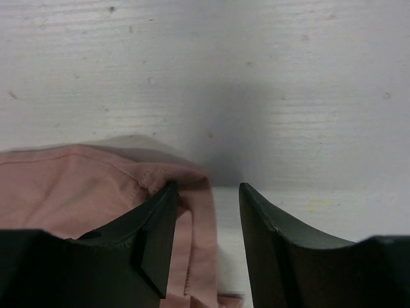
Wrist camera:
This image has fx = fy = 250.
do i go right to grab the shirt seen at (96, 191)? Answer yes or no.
No

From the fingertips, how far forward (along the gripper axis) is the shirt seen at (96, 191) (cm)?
About 0.5 centimeters, forward only.

